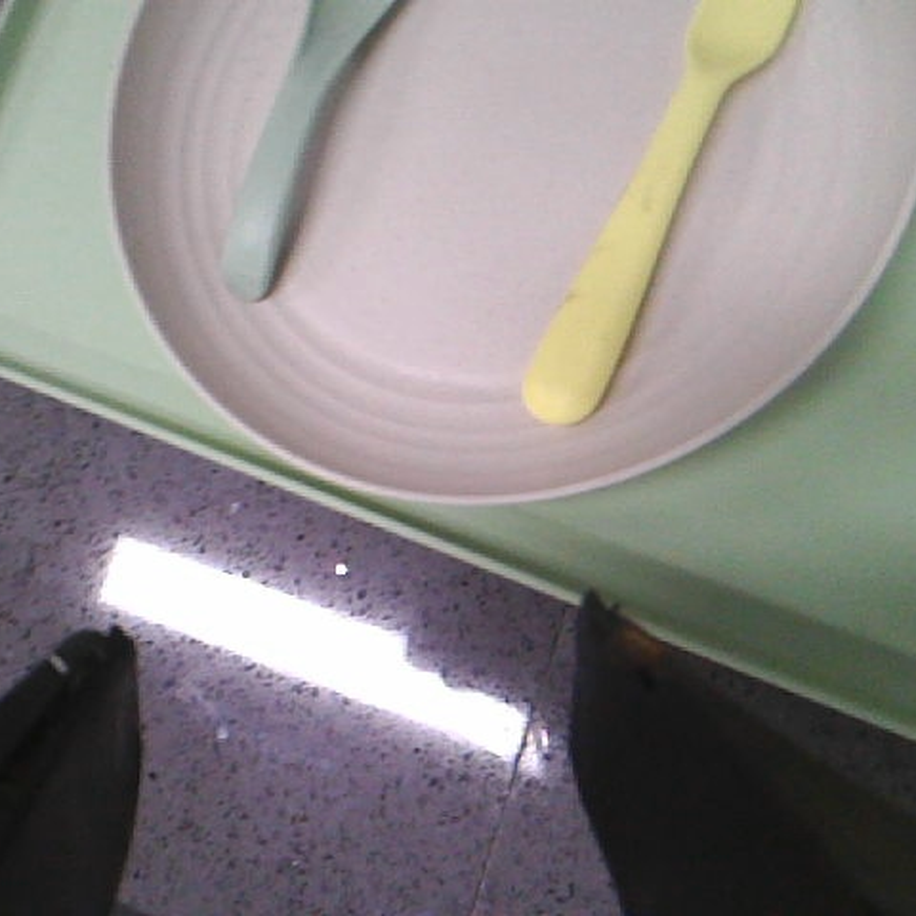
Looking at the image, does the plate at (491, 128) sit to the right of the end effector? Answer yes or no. yes
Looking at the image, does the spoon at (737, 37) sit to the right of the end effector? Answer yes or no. yes
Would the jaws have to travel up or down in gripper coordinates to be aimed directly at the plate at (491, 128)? up
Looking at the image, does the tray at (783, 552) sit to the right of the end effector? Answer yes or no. yes
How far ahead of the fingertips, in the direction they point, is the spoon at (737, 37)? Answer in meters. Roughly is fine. 0.19 m
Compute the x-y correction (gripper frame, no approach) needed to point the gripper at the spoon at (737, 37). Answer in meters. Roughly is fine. right: 0.11 m; up: 0.08 m
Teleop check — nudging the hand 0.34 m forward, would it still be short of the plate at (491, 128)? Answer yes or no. no
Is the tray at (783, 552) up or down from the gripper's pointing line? down
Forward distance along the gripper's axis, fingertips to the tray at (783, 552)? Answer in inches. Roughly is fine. 5 in
